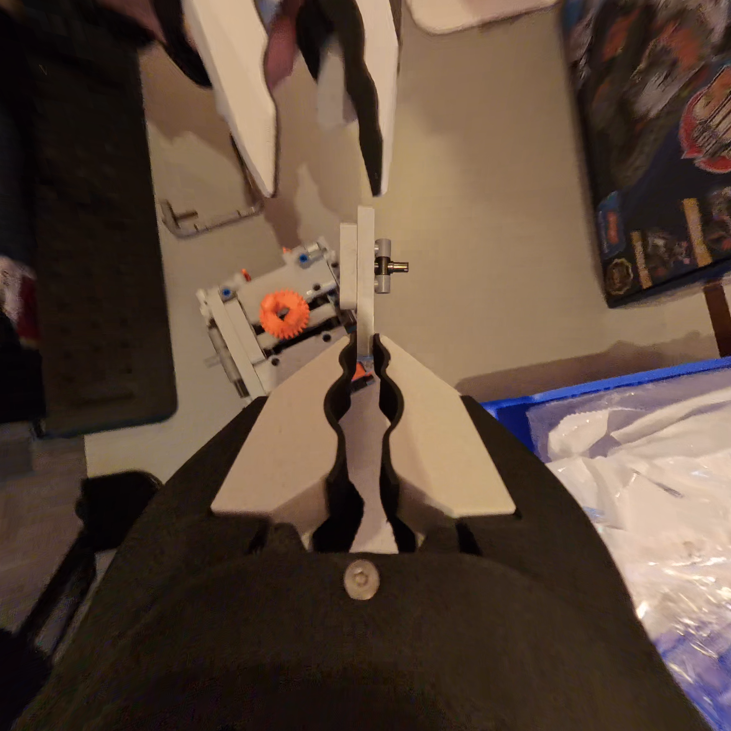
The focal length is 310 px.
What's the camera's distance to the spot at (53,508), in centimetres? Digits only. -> 118.0
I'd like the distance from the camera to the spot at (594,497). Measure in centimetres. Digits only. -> 18.5
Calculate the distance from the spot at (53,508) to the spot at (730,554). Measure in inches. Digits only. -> 70.0
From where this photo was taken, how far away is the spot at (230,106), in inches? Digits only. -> 4.6
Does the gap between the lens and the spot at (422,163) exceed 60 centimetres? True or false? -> False.
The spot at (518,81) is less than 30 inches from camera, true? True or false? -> True.
